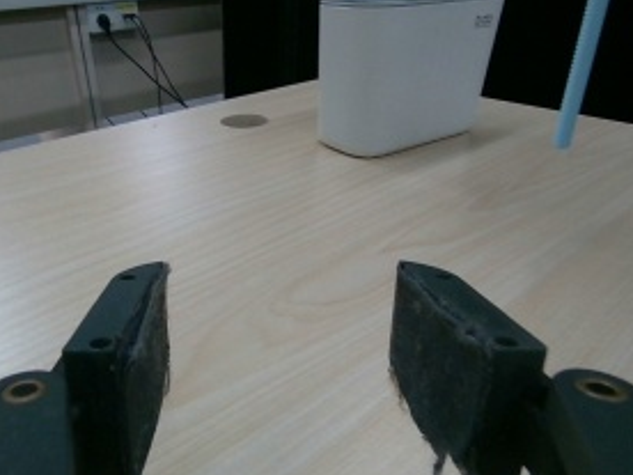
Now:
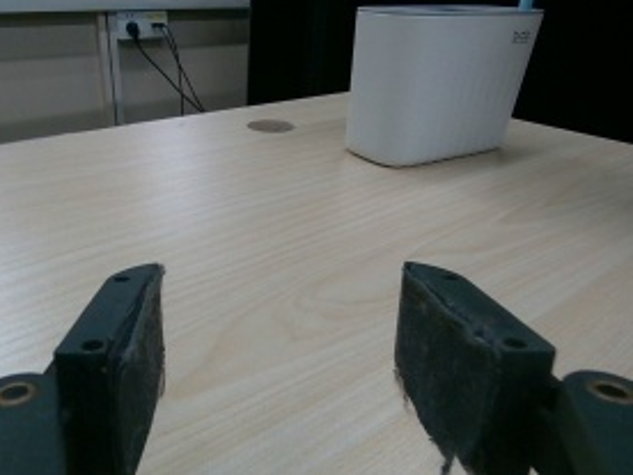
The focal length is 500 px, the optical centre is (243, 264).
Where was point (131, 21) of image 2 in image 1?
[102, 14]
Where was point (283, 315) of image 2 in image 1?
[259, 321]
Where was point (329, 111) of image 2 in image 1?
[300, 101]
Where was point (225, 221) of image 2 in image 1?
[201, 226]
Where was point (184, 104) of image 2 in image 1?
[161, 94]
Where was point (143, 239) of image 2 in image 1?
[121, 251]
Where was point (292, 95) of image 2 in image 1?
[269, 79]
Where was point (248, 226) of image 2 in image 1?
[224, 230]
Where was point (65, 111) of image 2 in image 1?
[41, 109]
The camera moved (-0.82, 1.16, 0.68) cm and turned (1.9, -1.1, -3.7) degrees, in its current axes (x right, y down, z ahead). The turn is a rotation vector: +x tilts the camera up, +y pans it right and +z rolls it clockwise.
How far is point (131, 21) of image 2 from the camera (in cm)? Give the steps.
Match in image 1: (102, 14)
Lens distortion: small
Without the rotation = (102, 14) rotated by (-1.9, 1.1, 3.7) degrees = (130, 28)
Disparity in y = 28 - 21 = 7 px, too small to triangulate
Depth by eye ≈ 158.2 cm
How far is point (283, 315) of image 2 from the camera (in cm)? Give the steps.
Match in image 1: (259, 321)
Lens distortion: small
Without the rotation = (259, 321) rotated by (-1.9, 1.1, 3.7) degrees = (264, 339)
Disparity in y = 339 - 315 = 24 px
Pixels from centre = 339 - 264 = 75 px
Depth = (focal length × move down - pixels from centre × move ahead) / disparity = (500 × 1.16 - 75 × 0.68) / 24 = (580 - 51) / 24 = 529 / 24 = 22.0 cm
